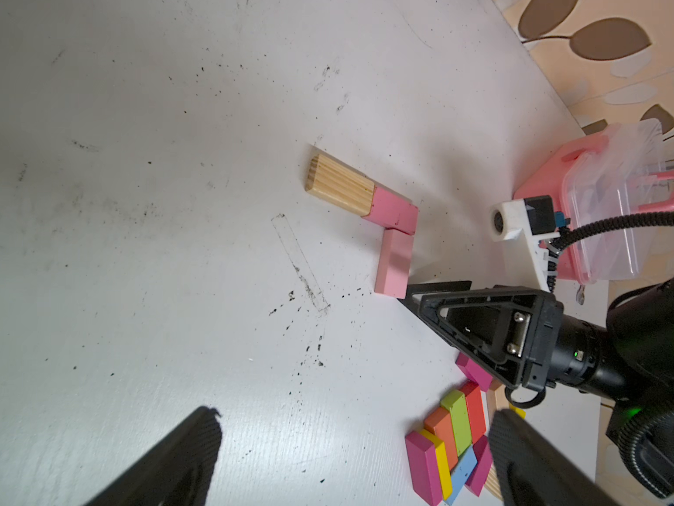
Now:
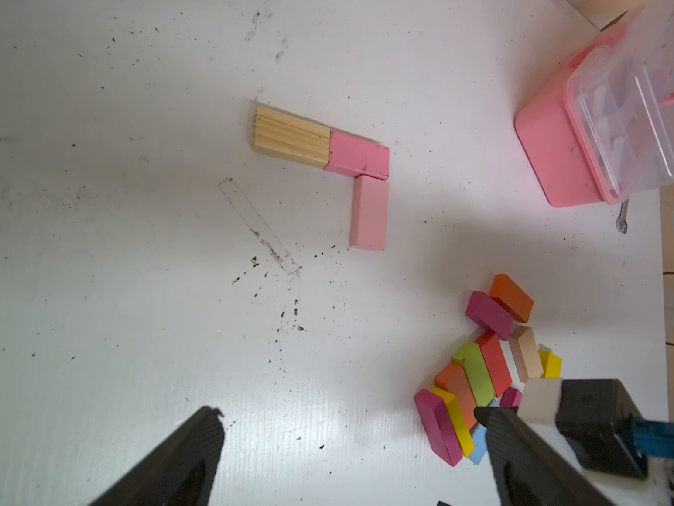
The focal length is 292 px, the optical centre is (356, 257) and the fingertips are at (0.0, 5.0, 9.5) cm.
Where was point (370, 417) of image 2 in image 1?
[367, 454]
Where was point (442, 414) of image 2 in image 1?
[429, 456]
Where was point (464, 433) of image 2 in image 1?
[445, 476]
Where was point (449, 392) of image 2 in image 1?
[436, 435]
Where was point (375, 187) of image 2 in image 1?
[402, 241]
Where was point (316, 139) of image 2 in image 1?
[362, 191]
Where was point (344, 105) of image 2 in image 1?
[386, 162]
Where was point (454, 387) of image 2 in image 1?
[440, 431]
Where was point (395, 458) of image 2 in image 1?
[382, 495]
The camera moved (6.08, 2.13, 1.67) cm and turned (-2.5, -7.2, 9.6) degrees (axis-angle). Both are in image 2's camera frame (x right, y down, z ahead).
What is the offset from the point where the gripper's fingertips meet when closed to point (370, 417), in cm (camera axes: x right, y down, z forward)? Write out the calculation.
Same point in image 1: (367, 454)
Lens distortion: small
Without the rotation = (367, 454) rotated by (2.5, 7.2, -9.6) degrees = (435, 432)
Parallax in x = 435 - 370 = 65 px
Pixels from centre = 435 - 356 = 79 px
Depth = (focal length · move right - pixels from centre · move ahead) / parallax = (292 · 6.08 - 79 · 1.67) / 65 = (1775.36 - 131.93) / 65 = 1643.43 / 65 = 25.3 cm
Right of the camera ≈ 1.2 cm
Down from the camera ≈ 12.9 cm
From the fingertips = (right, down, depth) - fingertips = (1.2, 12.9, 25.3) - (0.0, 5.0, 9.5) = (1.2, 7.9, 15.8) cm
Between the fingers? no
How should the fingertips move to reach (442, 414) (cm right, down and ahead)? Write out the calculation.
Same point in image 1: (429, 456)
Lens distortion: small
Without the rotation = (429, 456) rotated by (2.5, 7.2, -9.6) degrees = (499, 429)
Parallax in x = 499 - 442 = 57 px
Pixels from centre = 499 - 356 = 143 px
Depth = (focal length · move right - pixels from centre · move ahead) / parallax = (292 · 6.08 - 143 · 1.67) / 57 = (1775.36 - 238.81) / 57 = 1536.55 / 57 = 27.0 cm
Right of the camera ≈ 8.0 cm
Down from the camera ≈ 13.7 cm
From the fingertips = (right, down, depth) - fingertips = (8.0, 13.7, 27.0) - (0.0, 5.0, 9.5) = (8.0, 8.7, 17.5) cm
Between the fingers? no
